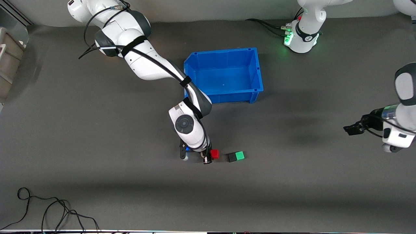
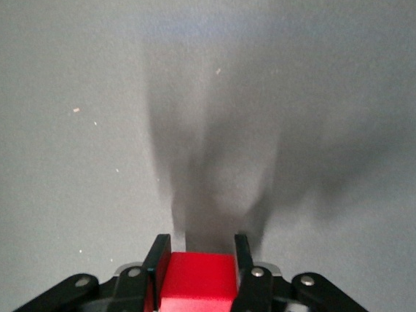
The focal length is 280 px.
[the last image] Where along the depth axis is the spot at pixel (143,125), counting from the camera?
approx. 14.9 cm
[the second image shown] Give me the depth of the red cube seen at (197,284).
approx. 12.7 cm
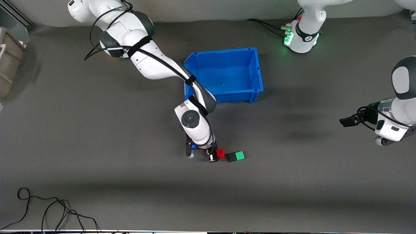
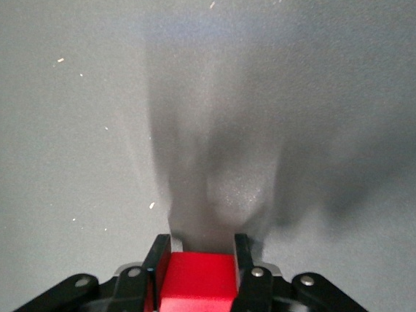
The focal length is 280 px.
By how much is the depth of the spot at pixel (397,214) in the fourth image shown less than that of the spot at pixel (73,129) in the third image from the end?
3.2 cm
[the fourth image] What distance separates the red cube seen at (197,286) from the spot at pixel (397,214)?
approx. 9.7 cm
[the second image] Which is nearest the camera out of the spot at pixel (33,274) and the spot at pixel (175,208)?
the spot at pixel (175,208)
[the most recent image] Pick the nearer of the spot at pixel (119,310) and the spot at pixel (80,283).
the spot at pixel (119,310)
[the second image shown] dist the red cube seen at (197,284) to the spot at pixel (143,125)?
approx. 8.2 cm
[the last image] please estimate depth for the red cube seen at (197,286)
approx. 12.6 cm
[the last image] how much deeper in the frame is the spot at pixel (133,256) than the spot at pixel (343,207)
approx. 4.6 cm
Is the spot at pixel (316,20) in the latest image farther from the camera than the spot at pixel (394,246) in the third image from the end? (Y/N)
N
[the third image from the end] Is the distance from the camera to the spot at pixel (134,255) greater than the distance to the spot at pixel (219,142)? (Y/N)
Y
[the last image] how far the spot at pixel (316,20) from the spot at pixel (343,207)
approx. 8.3 cm
